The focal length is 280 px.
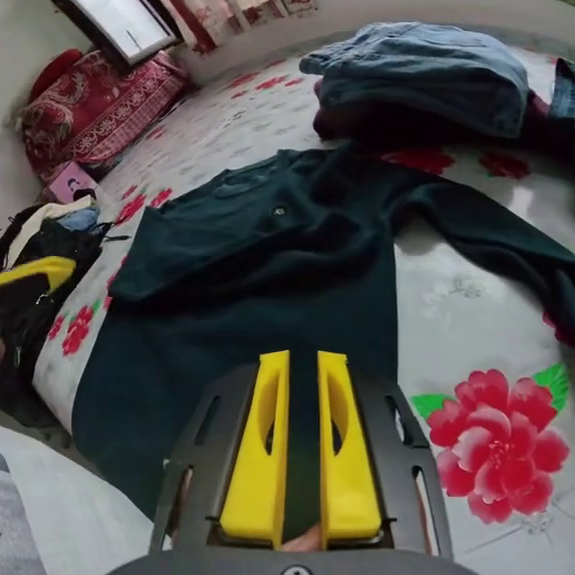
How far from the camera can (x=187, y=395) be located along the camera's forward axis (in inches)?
11.69

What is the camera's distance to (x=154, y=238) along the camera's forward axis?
20.86 inches

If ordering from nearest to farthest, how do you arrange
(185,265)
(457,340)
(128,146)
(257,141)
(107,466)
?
1. (457,340)
2. (107,466)
3. (185,265)
4. (257,141)
5. (128,146)

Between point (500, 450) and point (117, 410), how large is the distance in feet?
1.477

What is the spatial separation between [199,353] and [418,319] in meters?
0.249

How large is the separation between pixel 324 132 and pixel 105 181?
1.277m

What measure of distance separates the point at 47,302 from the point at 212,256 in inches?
23.45

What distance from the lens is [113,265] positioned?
601 millimetres

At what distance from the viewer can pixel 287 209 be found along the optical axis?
410 millimetres

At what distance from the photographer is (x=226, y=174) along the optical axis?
58.9 centimetres

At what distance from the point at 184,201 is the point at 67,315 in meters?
0.411

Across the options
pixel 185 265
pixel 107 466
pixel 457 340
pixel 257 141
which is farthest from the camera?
pixel 257 141

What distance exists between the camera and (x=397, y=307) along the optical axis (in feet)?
0.896

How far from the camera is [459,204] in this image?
301mm

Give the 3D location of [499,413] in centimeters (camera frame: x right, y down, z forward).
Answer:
(18.0, 9.4, 17.9)

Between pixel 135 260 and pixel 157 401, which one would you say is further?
pixel 135 260

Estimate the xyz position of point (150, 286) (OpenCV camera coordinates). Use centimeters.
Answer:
(-21.9, -1.0, 42.7)

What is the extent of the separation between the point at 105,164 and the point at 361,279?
160.4 cm

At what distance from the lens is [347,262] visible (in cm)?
31.9

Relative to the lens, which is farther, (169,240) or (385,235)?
(169,240)

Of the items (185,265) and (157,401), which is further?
(185,265)

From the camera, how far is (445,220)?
0.977ft

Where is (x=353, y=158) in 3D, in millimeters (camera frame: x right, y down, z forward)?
(97, -200, 412)
